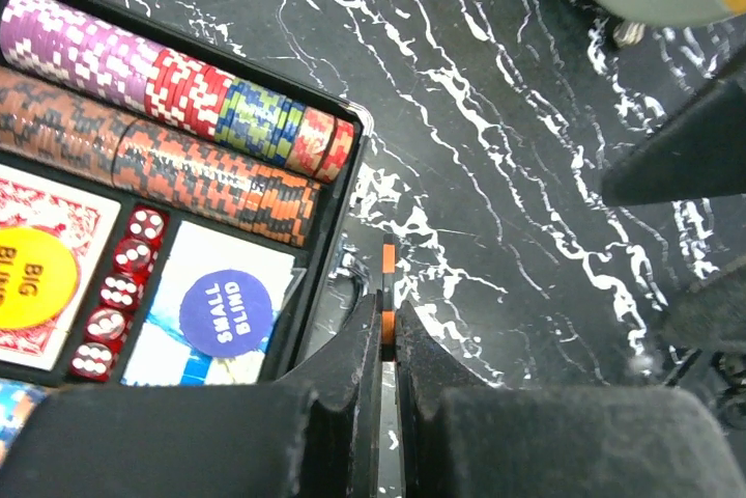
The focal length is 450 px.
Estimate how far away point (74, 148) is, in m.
0.218
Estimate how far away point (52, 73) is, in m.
0.228
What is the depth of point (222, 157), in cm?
24.2
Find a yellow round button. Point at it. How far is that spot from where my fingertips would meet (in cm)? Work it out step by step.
Where the fingertips would meet: at (387, 306), depth ≈ 14.9 cm
Yellow round button: at (20, 264), depth ≈ 21.2 cm
Ahead = object depth - fingertip depth = 21.2 - 14.9 = 6.3 cm
Right of the fingertips ≈ -17.8 cm
Down from the fingertips ≈ -1.3 cm
Total distance = √(ahead² + right² + down²) = √(6.3² + (-17.8)² + (-1.3)²) = 18.9 cm
